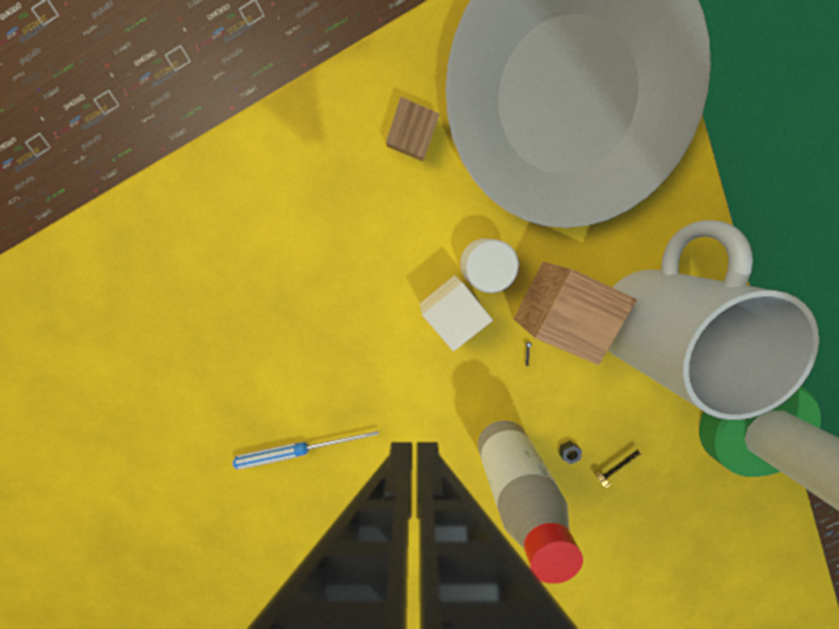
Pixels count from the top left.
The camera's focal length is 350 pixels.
left or right from the gripper to the mug located at [732, 347]	right
jaw alignment to the bottle located at [530, 502]	right: 7.1 cm, down: 10.1 cm
TCP correction for the screwdriver located at [285, 452]	left: 10.7 cm, down: 11.2 cm
the block located at [412, 129] above/below tool axis (wrist cam)	up: 13.0 cm
the bolt located at [527, 351] vs the cylinder located at [489, 265] nearest fingers	the cylinder
lateral move to align with the cube located at [573, 312]	right: 10.3 cm
the cube located at [573, 312] range from camera	22.9 cm
in-plane offset from the gripper's centerline to the block located at [454, 313]	right: 2.7 cm, up: 1.0 cm
